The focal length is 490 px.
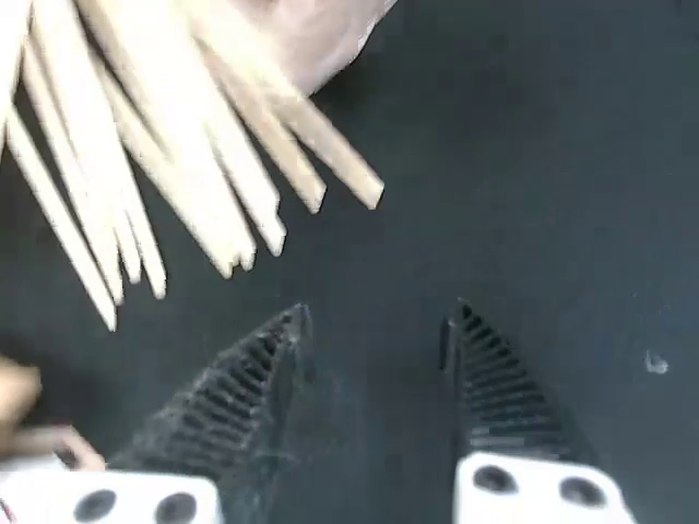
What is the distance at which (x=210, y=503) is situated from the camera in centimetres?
7.4

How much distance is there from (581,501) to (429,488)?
26.7 centimetres

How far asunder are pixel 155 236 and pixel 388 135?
5.45 inches

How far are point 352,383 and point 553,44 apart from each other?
0.239 meters

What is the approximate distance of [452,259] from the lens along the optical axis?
303 millimetres

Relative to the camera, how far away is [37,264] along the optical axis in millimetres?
243

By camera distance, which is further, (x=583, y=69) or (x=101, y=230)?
(x=583, y=69)

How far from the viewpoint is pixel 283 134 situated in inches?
10.55

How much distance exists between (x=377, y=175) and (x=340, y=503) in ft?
0.653

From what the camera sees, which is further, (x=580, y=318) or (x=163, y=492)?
(x=580, y=318)

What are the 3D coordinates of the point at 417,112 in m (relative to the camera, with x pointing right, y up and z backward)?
(0.043, 0.082, -0.286)

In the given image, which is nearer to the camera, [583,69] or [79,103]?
[79,103]

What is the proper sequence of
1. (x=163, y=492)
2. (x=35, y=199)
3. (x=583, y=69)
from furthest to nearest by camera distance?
1. (x=583, y=69)
2. (x=35, y=199)
3. (x=163, y=492)

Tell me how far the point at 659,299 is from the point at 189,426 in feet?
1.168

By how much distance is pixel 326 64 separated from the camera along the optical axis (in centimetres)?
26.7

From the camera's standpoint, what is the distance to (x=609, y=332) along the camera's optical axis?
339mm

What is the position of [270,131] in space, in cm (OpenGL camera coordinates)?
(-3.9, 6.6, -26.6)

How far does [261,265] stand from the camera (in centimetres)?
27.3

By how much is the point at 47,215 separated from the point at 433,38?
0.737ft

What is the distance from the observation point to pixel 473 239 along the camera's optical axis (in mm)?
305

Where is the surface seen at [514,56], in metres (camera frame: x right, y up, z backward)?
(0.103, 0.119, -0.298)

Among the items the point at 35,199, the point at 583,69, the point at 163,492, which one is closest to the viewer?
the point at 163,492

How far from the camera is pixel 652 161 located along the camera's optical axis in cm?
33.3
